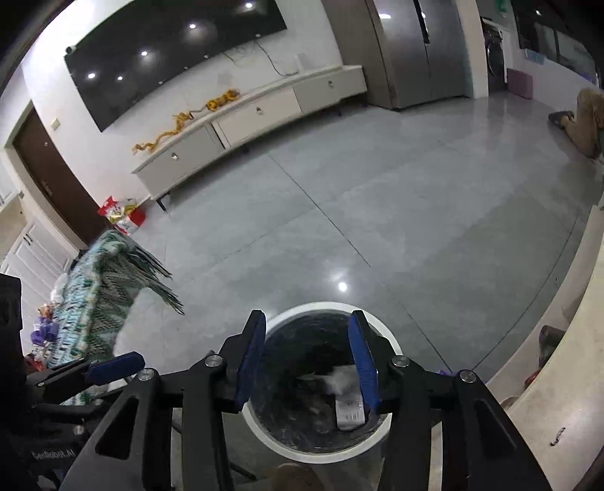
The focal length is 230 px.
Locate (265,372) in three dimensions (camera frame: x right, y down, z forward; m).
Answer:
(-0.071, 0.194, 0.358)

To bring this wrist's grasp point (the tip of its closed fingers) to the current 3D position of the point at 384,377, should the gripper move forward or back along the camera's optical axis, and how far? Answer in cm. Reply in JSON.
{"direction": "back", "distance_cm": 5.5}

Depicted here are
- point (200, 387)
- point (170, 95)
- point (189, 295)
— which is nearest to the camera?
point (200, 387)

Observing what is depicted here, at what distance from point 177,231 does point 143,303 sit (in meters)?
0.476

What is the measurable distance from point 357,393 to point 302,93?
5.513 ft

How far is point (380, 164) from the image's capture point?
997mm

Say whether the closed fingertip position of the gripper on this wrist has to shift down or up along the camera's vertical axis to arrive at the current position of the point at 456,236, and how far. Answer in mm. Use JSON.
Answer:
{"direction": "up", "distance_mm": 107}

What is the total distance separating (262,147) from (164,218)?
859mm

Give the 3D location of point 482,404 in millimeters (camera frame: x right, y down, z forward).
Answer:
(61, 51, 51)

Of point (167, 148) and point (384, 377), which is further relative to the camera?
point (167, 148)

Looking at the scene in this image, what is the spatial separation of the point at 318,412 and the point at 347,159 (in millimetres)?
1087

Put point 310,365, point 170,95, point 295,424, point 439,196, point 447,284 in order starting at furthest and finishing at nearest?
point 170,95 → point 439,196 → point 447,284 → point 310,365 → point 295,424

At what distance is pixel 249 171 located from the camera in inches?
52.93

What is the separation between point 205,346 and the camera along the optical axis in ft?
2.215

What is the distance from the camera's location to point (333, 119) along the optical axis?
152.0 centimetres

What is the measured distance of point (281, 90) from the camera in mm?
1256

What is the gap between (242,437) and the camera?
18.34 inches

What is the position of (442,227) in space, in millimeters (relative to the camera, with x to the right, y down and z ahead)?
(451, -102, 682)

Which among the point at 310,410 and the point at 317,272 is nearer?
the point at 310,410

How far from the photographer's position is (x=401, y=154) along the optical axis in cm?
100.7

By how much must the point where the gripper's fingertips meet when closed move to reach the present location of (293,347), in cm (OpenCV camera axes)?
(-2.5, 12.8, 27.7)

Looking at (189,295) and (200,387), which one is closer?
(200,387)

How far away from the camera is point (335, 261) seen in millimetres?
734

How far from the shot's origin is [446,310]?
525mm

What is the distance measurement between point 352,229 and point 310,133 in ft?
3.286

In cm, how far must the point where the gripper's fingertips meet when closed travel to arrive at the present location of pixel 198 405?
8.2

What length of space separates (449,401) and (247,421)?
308 millimetres
